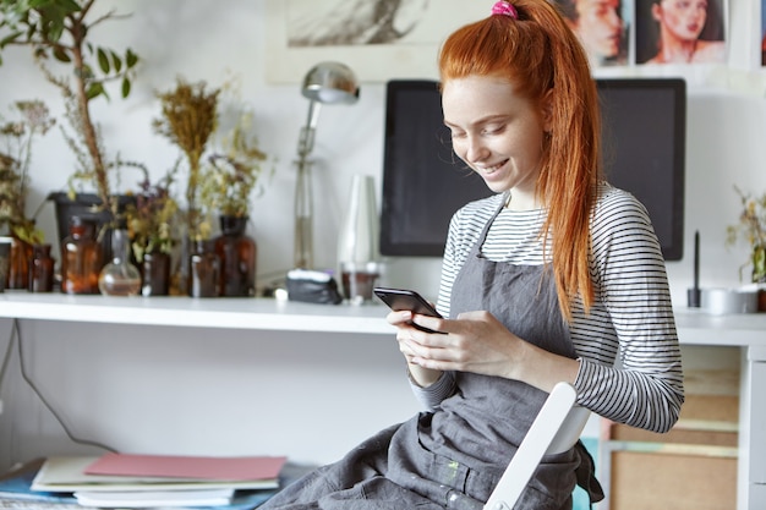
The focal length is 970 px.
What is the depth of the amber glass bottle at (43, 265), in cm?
220.3
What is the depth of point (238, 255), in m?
2.19
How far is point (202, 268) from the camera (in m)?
2.15
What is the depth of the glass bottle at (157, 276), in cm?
216.6
